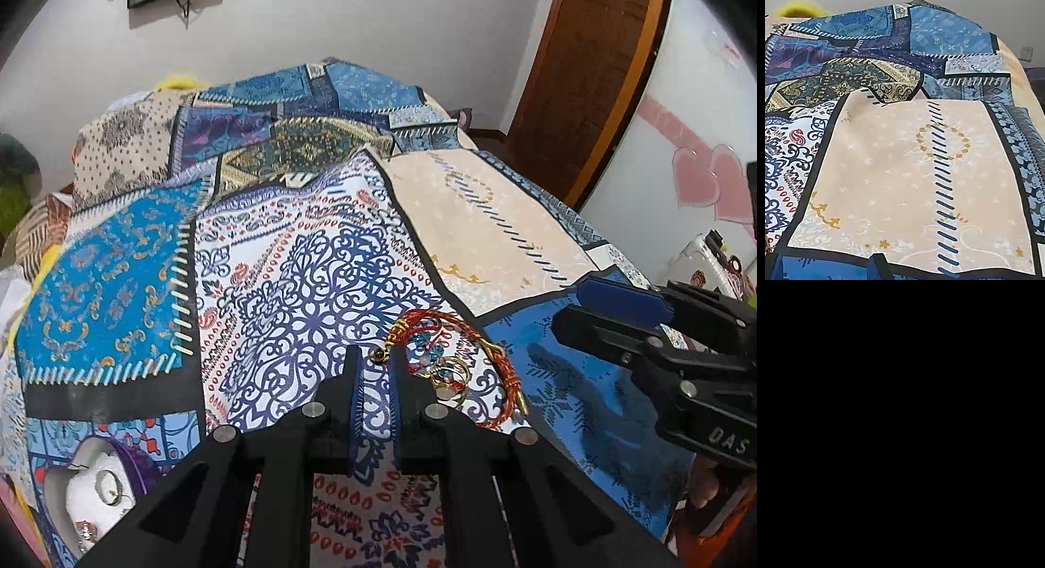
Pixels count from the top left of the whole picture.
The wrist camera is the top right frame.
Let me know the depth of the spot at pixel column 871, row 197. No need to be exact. 8 inches
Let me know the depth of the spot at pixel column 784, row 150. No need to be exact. 8 inches
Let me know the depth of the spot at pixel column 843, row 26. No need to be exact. 28 inches
